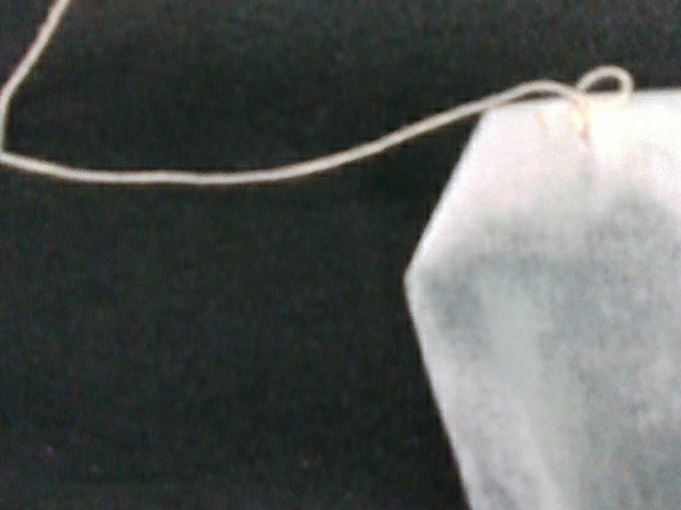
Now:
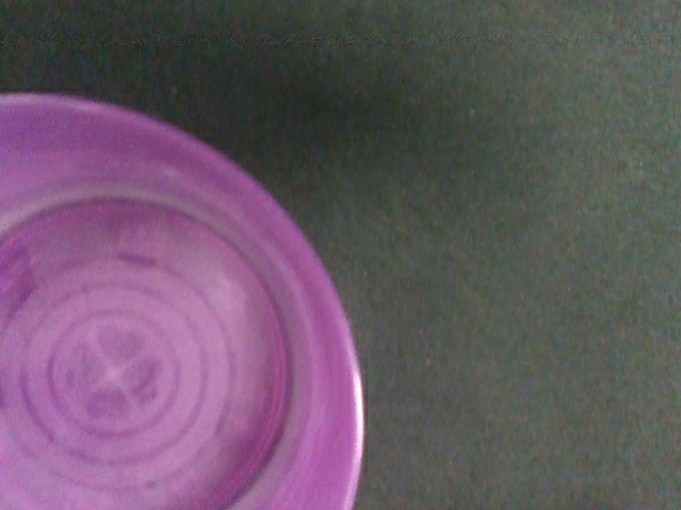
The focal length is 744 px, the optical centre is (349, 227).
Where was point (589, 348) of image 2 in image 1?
out of view
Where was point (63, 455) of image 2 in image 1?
out of view
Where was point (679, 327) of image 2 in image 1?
out of view
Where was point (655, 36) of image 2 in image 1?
out of view
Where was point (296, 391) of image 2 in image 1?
out of view
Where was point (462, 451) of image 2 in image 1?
out of view
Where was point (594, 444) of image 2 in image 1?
out of view
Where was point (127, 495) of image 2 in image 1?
out of view
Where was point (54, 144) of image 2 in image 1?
out of view
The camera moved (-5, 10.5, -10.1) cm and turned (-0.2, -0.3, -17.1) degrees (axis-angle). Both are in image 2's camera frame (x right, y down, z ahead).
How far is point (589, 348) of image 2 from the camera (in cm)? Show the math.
In image 1: out of view, so can't triangulate
Depth by eye ≈ 18.1 cm
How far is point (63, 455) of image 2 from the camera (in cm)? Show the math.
In image 1: out of view, so can't triangulate
Depth by eye ≈ 18.1 cm
